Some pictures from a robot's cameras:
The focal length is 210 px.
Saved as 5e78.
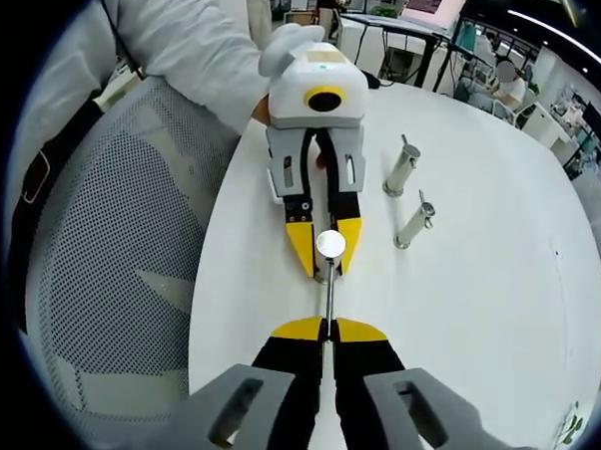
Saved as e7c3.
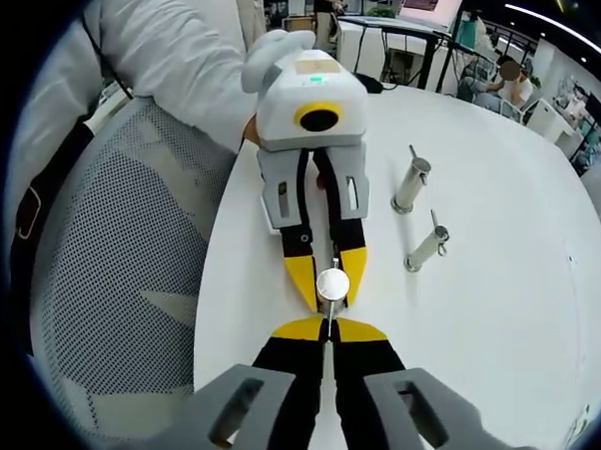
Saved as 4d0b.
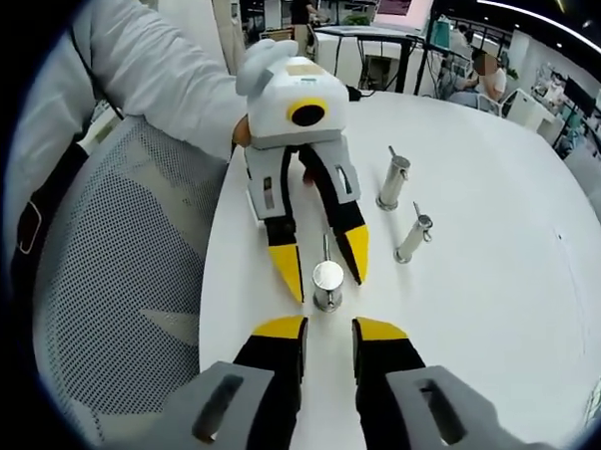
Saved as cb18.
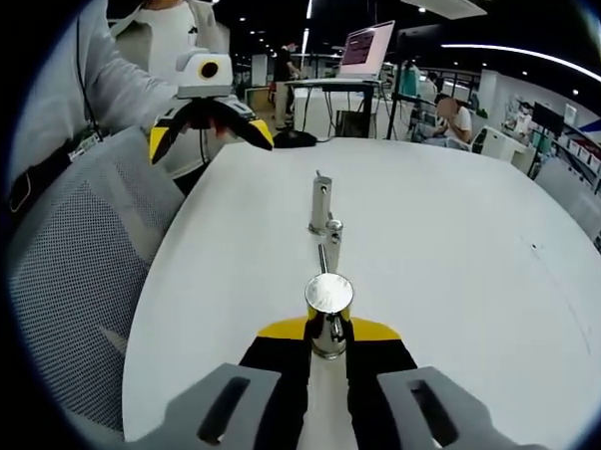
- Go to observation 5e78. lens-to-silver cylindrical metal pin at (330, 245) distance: 0.13 m.
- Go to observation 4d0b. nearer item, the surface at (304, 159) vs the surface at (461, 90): The surface at (304, 159).
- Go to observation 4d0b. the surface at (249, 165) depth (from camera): 0.16 m.
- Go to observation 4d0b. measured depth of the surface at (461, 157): 0.28 m.
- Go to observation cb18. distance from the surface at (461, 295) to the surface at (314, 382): 0.17 m.
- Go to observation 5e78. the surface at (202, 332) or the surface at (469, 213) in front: The surface at (202, 332).
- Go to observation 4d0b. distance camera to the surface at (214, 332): 0.17 m.
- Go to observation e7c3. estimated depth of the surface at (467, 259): 0.17 m.
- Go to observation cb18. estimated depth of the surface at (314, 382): 0.12 m.
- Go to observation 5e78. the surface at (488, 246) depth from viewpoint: 0.19 m.
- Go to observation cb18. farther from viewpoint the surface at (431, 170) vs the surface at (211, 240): The surface at (431, 170).
